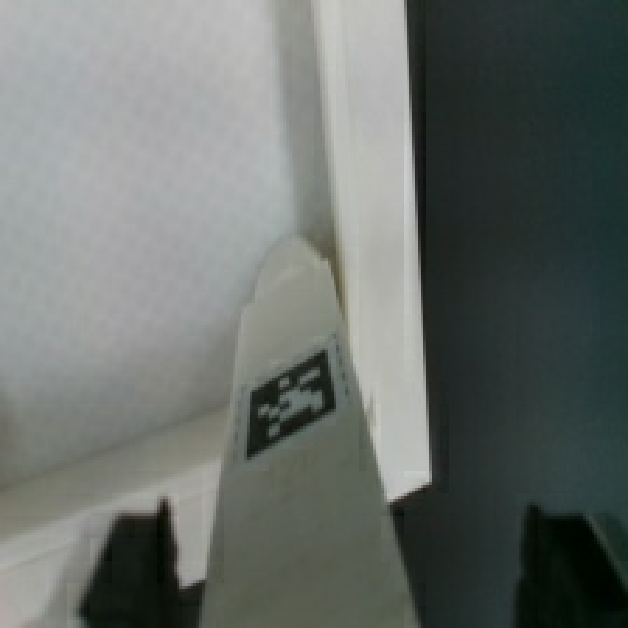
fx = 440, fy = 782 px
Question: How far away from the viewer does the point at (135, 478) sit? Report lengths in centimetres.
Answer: The depth is 17.3 centimetres.

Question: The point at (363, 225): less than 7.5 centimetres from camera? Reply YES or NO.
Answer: NO.

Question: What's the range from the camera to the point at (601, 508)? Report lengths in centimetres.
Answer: About 22.7 centimetres from the camera.

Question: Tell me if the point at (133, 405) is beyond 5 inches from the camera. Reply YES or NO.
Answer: YES.

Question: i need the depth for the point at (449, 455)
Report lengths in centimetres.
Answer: Approximately 21.0 centimetres.

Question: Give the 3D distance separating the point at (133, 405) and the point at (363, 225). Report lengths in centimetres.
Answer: The distance is about 10.6 centimetres.

